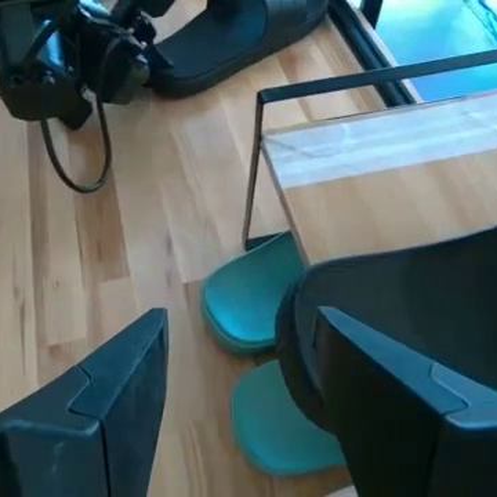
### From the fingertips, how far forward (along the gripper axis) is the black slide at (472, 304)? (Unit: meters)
0.088 meters

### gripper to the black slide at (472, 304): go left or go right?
right

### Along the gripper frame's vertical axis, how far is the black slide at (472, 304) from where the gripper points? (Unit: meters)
down 0.039 meters

